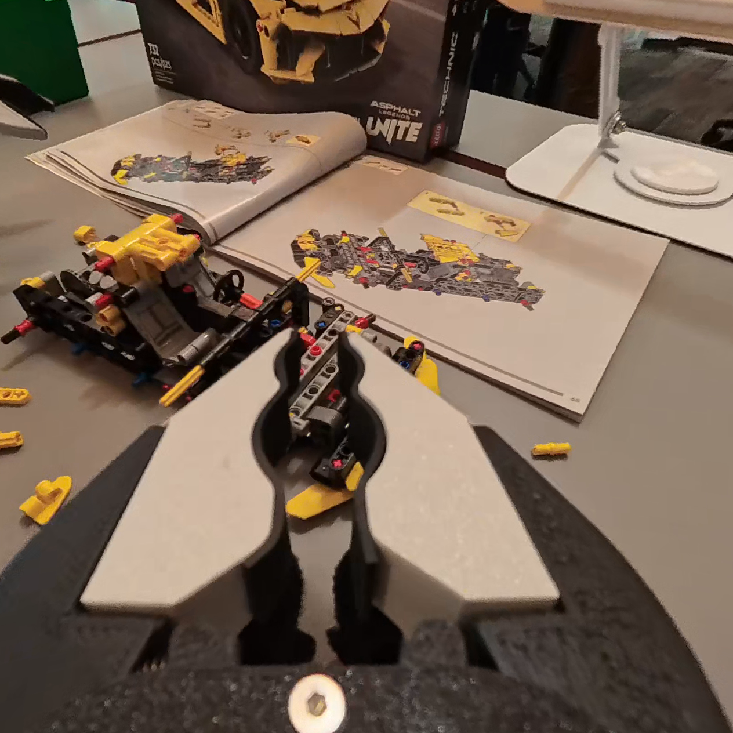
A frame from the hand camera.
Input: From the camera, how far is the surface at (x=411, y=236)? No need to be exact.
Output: Approximately 35 centimeters.
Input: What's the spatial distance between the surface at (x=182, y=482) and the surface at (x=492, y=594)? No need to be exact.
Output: approx 5 centimeters
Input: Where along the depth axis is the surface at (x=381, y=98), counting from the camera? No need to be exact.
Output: I'd estimate 42 centimeters.
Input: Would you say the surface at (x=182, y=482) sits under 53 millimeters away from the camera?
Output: no
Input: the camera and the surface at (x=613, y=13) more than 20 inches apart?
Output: no
